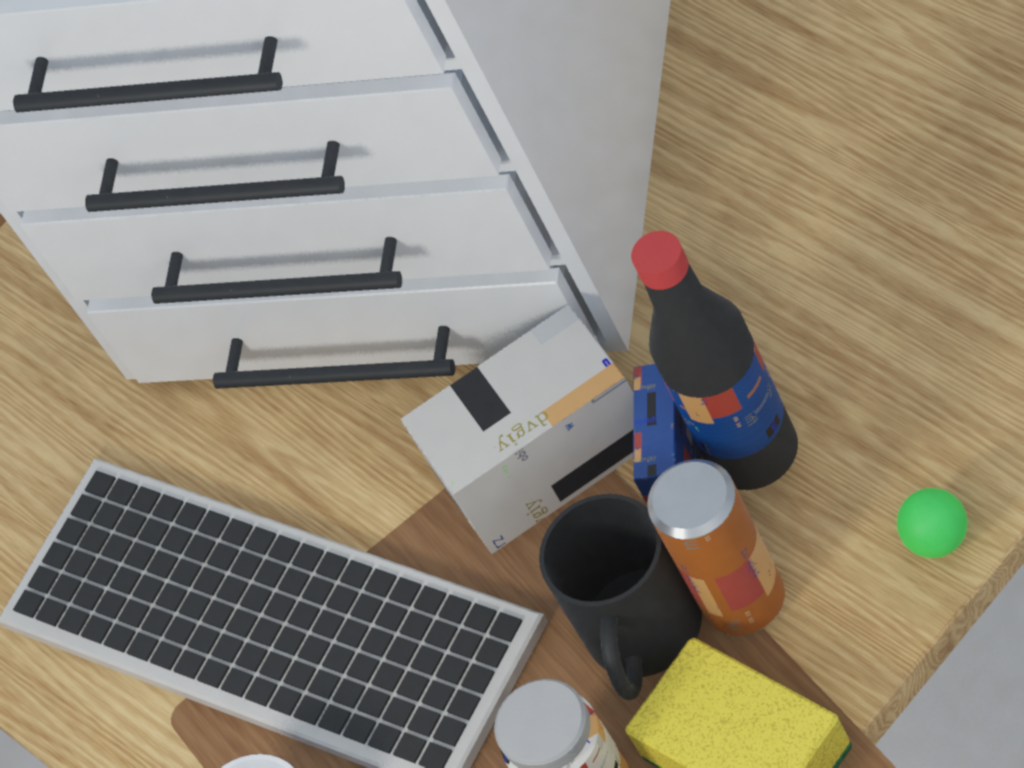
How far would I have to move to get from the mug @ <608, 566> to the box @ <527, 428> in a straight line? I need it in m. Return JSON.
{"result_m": 0.10}
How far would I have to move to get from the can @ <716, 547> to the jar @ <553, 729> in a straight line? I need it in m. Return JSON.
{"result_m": 0.14}
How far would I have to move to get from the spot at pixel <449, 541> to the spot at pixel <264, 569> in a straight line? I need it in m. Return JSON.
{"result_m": 0.12}
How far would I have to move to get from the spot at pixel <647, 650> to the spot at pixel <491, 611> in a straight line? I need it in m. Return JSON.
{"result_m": 0.12}
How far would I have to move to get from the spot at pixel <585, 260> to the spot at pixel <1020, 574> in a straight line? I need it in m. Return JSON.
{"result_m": 0.98}
